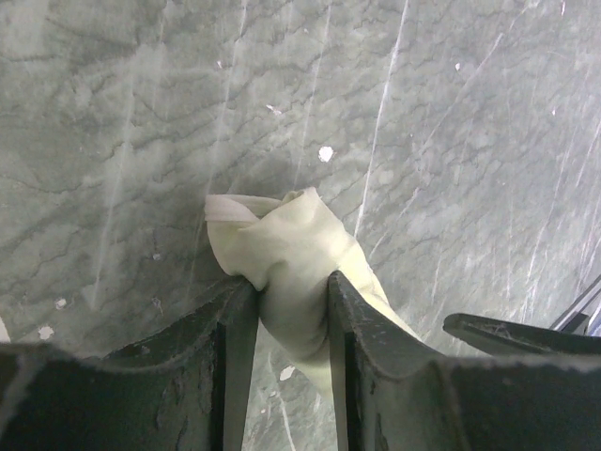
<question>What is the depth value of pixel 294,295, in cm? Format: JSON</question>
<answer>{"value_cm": 12.7}</answer>
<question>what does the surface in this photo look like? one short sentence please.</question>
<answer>it's a grey marbled surface with dark veins, pale streaks and a few white specks.</answer>
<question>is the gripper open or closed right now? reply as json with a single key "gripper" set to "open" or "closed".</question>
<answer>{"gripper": "closed"}</answer>
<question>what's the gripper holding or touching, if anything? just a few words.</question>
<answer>a pale, cream-coloured piece of rolled-up fabric</answer>
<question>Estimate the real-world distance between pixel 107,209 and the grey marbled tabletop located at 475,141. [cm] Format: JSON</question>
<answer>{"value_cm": 19.9}</answer>
